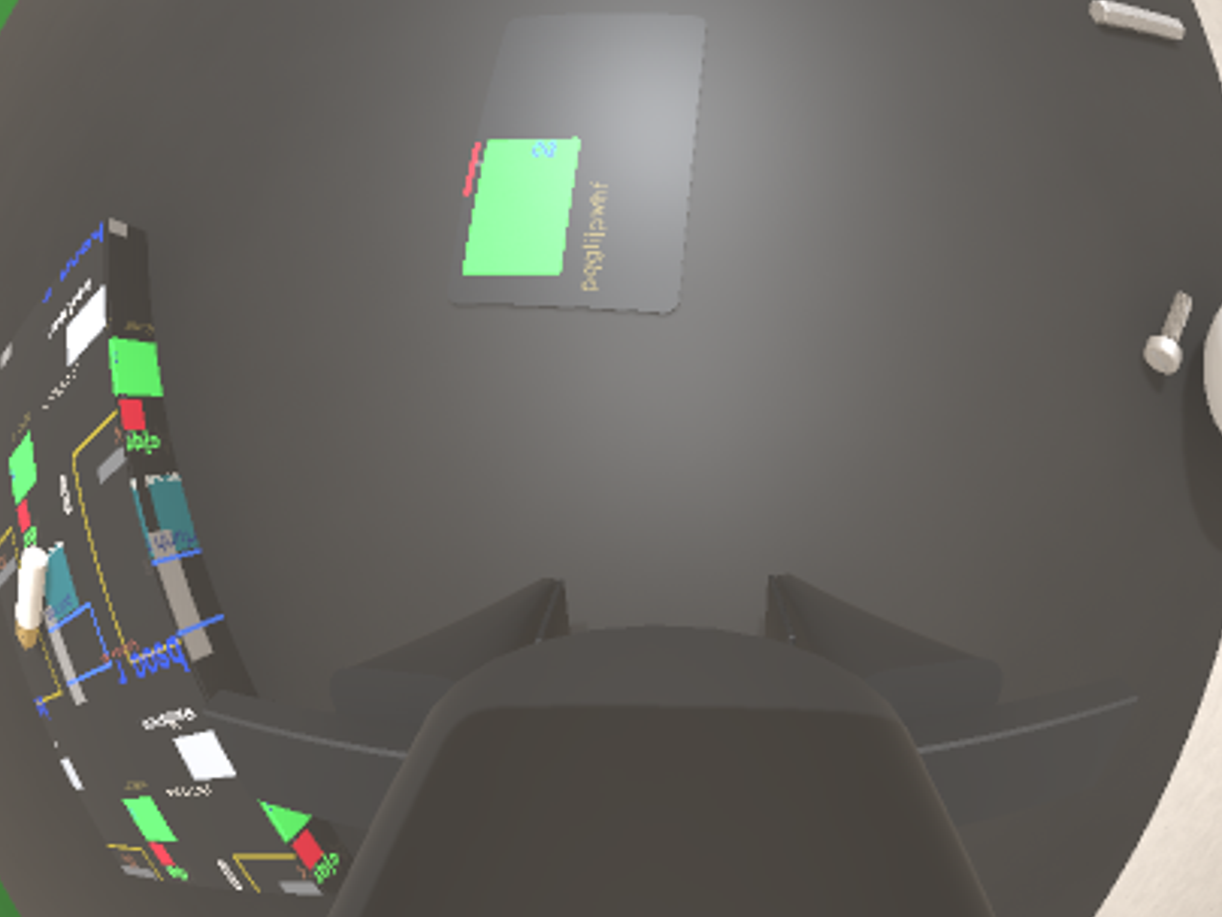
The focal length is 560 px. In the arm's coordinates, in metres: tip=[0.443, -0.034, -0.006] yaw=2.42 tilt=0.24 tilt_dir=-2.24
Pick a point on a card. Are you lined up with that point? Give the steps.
Card: at (582, 164)
Where the gripper would land: (668, 585)
Offset right in the image: about -0.018 m
Offset up in the image: about 0.098 m
Image right, in the arm's axes = (cos(yaw), sin(yaw)) = (cos(2.42), sin(2.42)) = (-0.751, 0.661)
Image up, in the arm's axes = (-sin(yaw), cos(yaw)) = (-0.661, -0.751)
Move = offset right * image right + offset up * image up = -0.018 * (-0.751, 0.661) + 0.098 * (-0.661, -0.751) = (-0.051, -0.085) m
Target = tip + move = (0.443, -0.034) + (-0.051, -0.085) = (0.392, -0.119) m
Length of the move = sqrt((-0.051)^2 + (-0.085)^2) = 0.099 m
Lined up (within 0.02 m)? 0.099 >= 0.02, so no
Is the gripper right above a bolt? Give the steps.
Bolt: at (1163, 349)
Where the gripper would land: (668, 585)
Offset right in the image: about 0.134 m
Offset up in the image: about 0.057 m
Image right, in the arm's axes = (cos(yaw), sin(yaw)) = (cos(2.42), sin(2.42)) = (-0.751, 0.661)
Image up, in the arm's axes = (-sin(yaw), cos(yaw)) = (-0.661, -0.751)
Move = offset right * image right + offset up * image up = 0.134 * (-0.751, 0.661) + 0.057 * (-0.661, -0.751) = (-0.138, 0.046) m
Target = tip + move = (0.443, -0.034) + (-0.138, 0.046) = (0.305, 0.012) m
Length of the move = sqrt((-0.138)^2 + 0.046^2) = 0.145 m
Lined up (within 0.02 m)? 0.145 >= 0.02, so no
